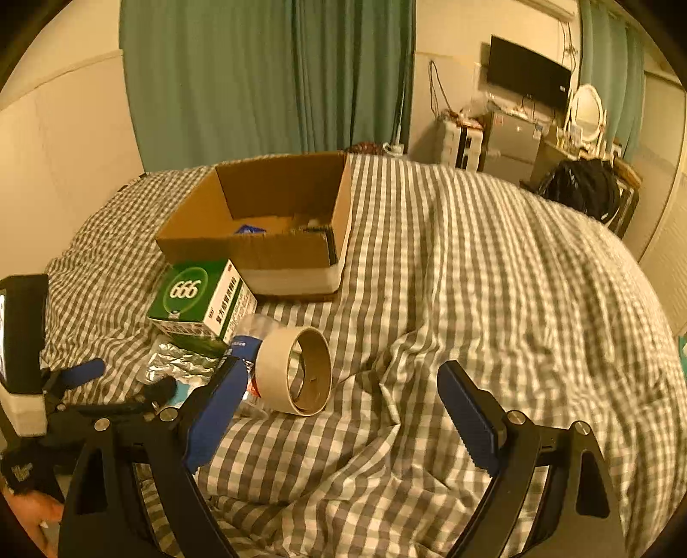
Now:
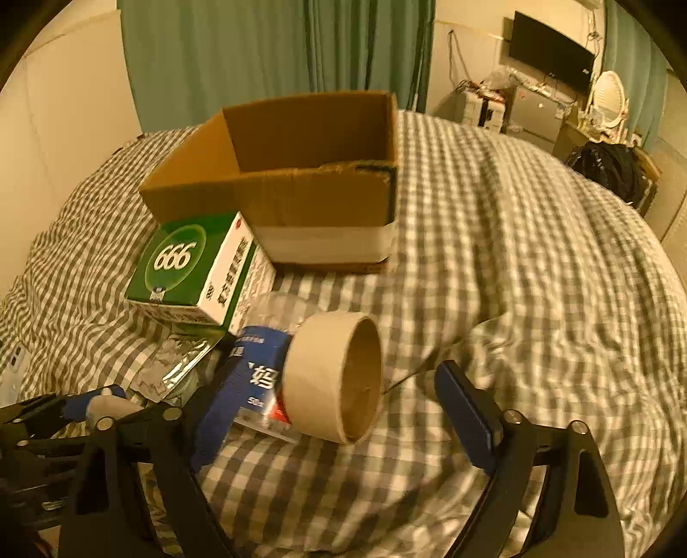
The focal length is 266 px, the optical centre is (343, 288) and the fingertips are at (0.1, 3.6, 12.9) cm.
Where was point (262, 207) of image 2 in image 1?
[245, 256]
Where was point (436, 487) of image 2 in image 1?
[362, 449]
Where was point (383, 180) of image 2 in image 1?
[322, 237]
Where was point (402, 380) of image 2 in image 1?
[346, 378]
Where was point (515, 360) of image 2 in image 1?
[434, 362]
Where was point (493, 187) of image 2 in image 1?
[435, 224]
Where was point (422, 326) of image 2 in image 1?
[362, 339]
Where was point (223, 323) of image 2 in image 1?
[219, 335]
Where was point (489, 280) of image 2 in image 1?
[419, 302]
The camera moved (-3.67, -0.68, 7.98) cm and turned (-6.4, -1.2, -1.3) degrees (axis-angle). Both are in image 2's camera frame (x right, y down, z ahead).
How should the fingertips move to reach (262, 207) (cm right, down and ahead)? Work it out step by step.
Match in image 1: (245, 256)
Lens distortion: too large to triangulate
Estimated depth: about 17.1 cm
Right of the camera: about -5.5 cm
Down from the camera: about -5.6 cm
From the fingertips = (right, down, depth) - fingertips = (-5.5, -5.6, 17.1) - (0.1, 3.6, 12.9) = (-5.6, -9.2, 4.2) cm
Between the fingers? no
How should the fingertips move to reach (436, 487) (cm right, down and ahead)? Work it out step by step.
Match in image 1: (362, 449)
Lens distortion: too large to triangulate
Estimated depth: about 11.2 cm
Right of the camera: about 5.3 cm
Down from the camera: about 11.3 cm
From the fingertips = (right, down, depth) - fingertips = (5.3, 11.3, 11.2) - (0.1, 3.6, 12.9) = (5.2, 7.7, -1.7) cm
Between the fingers? no
